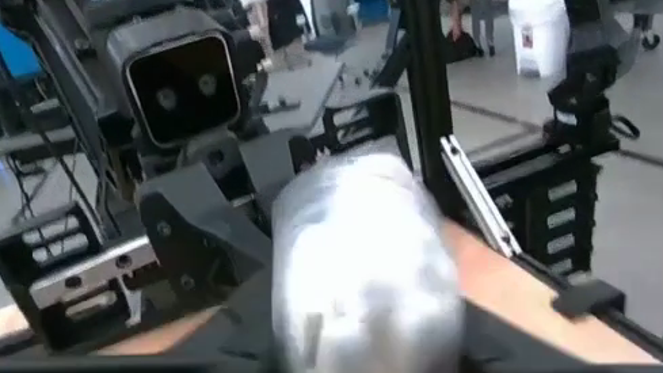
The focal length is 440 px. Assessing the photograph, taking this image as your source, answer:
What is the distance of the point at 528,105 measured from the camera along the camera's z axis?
321.1 cm

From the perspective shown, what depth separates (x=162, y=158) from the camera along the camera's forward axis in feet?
0.635

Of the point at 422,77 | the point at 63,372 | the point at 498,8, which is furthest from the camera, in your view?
the point at 498,8

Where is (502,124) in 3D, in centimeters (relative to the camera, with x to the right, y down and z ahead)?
(111.7, -41.0, 299.4)

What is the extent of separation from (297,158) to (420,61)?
352mm

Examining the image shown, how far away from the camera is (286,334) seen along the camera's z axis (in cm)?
6.7

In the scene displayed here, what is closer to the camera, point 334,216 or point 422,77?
point 334,216

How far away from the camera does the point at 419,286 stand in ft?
0.219

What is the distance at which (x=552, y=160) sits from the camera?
61.6 cm

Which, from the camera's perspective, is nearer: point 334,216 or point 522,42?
point 334,216

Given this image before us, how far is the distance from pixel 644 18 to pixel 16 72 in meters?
4.287

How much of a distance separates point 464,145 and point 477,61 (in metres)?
2.002

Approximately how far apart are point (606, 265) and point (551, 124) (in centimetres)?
121.0

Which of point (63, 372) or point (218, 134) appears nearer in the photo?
point (63, 372)

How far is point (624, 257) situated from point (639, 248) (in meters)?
0.077

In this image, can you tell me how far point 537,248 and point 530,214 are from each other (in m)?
0.055

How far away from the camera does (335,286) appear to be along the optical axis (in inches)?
2.56

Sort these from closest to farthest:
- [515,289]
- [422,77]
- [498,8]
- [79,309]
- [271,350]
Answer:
[271,350]
[79,309]
[515,289]
[422,77]
[498,8]

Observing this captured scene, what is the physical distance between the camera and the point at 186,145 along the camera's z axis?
0.194 m

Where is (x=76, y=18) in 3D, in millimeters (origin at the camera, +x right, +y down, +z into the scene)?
(-191, -126, 313)

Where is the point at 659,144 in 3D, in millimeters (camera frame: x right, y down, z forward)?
(1639, -210, 2327)

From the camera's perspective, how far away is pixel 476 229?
1.773 feet

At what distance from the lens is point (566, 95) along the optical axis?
61.5cm
